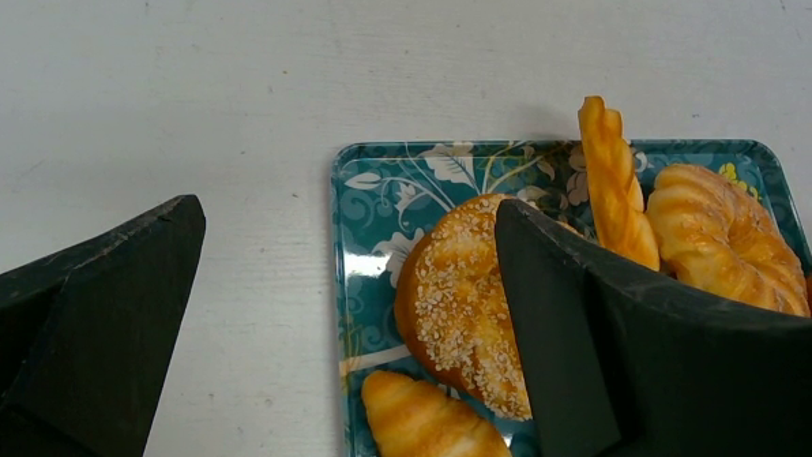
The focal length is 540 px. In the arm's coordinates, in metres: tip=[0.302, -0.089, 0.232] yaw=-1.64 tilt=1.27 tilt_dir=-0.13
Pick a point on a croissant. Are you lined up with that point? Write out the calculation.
Croissant: at (425, 431)
Where the gripper would land if lowered straight down: (288, 295)
Error right in the image ≈ 0.077 m
Error up in the image ≈ -0.076 m
Image right, in the arm's axes = (cos(yaw), sin(yaw)) = (cos(-1.64), sin(-1.64)) = (-0.069, -0.998)
Image up, in the arm's axes = (-sin(yaw), cos(yaw)) = (0.998, -0.069)
Move = error right × image right + error up × image up = 0.077 × (-0.069, -0.998) + (-0.076) × (0.998, -0.069) = (-0.081, -0.072) m
New position = tip + move = (0.302, -0.089) + (-0.081, -0.072) = (0.221, -0.161) m
Distance to move = √((-0.081)² + (-0.072)²) = 0.108 m
Lined up (within 0.02 m)? 0.108 ≥ 0.02, so no
